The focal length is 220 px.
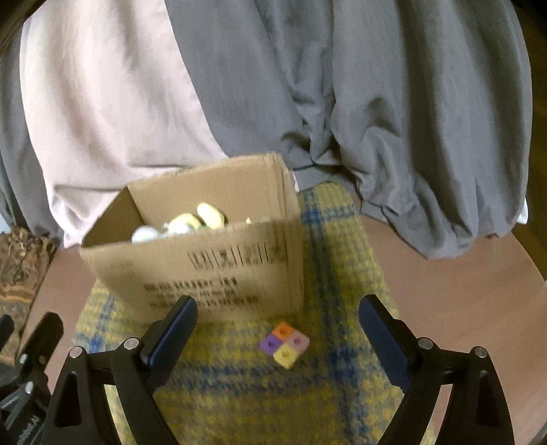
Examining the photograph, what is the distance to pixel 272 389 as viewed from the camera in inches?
7.31

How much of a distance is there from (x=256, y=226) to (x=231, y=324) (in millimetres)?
162

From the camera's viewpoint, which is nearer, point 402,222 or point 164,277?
point 164,277

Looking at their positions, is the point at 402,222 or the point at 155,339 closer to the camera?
the point at 155,339

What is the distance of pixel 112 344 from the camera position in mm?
229

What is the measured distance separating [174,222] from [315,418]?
12.04 inches

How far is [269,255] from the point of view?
18.3 cm

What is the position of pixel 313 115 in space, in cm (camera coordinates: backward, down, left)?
(-35.6, -19.0, -6.9)

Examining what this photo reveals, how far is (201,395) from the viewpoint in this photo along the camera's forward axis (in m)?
0.182

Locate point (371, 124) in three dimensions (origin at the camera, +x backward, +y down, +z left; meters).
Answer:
(-0.347, -0.180, -0.176)

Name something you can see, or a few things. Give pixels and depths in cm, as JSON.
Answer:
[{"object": "four-colour block tile", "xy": [284, 344], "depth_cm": 21.2}]

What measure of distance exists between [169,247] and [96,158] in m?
0.351

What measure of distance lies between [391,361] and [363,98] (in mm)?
318

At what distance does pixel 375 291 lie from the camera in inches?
10.54

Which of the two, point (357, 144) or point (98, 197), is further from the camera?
point (98, 197)

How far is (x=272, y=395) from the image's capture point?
0.181m

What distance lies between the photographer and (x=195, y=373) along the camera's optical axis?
8.03 inches

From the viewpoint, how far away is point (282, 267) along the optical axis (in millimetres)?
193
